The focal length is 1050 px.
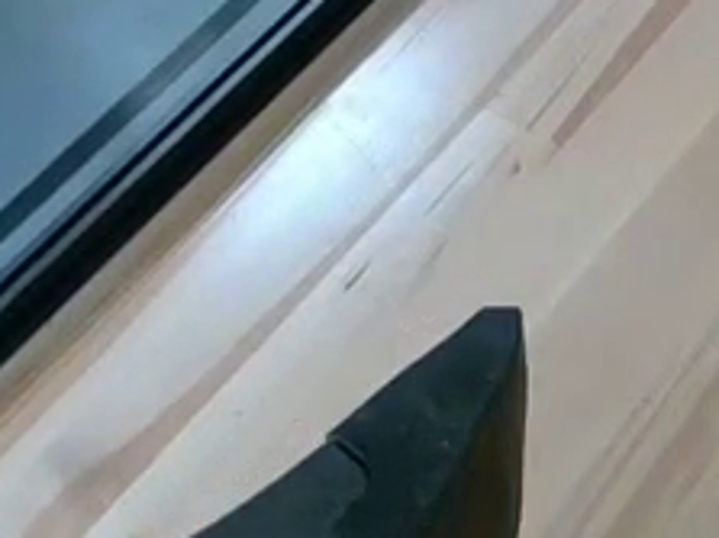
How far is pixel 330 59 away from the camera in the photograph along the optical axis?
480 millimetres

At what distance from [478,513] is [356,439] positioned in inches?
0.40

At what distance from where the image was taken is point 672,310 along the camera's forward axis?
1.106 feet

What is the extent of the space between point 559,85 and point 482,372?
1.125ft

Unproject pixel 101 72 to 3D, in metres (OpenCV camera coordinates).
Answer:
(-0.491, -0.388, 2.142)

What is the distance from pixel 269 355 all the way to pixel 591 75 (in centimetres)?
16.5

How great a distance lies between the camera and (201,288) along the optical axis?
43.6 cm

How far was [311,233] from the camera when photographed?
0.426 meters

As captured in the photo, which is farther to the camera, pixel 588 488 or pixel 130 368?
pixel 130 368

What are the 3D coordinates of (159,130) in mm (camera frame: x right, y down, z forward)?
(-85, -61, 478)

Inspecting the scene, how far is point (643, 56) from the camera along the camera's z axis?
1.317 ft

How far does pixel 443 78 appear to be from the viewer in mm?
442

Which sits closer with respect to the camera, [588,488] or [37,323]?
[588,488]

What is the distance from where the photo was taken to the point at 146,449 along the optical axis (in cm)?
40.2

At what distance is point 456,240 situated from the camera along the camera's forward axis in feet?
1.290

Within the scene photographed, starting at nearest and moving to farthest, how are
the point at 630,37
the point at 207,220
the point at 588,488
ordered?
the point at 588,488 < the point at 630,37 < the point at 207,220

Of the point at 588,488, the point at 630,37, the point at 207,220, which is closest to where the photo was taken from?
the point at 588,488

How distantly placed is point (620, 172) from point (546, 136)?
3.8 cm

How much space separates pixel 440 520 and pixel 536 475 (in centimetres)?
27.2

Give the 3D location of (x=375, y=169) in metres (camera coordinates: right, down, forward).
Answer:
(0.008, -0.041, 0.430)

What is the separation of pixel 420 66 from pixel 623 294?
0.156 meters

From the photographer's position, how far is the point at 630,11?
1.370ft
